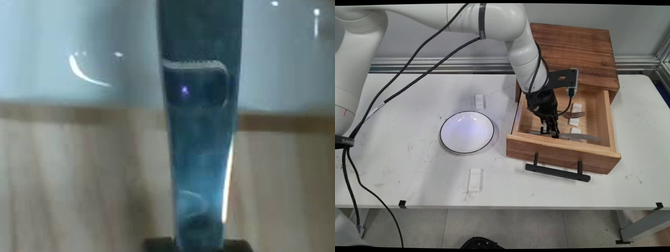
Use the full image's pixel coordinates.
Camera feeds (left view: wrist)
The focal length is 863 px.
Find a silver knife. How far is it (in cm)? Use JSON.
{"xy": [203, 3], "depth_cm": 17.5}
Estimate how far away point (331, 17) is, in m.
0.244
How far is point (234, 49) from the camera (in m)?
0.176
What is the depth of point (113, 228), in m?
0.242
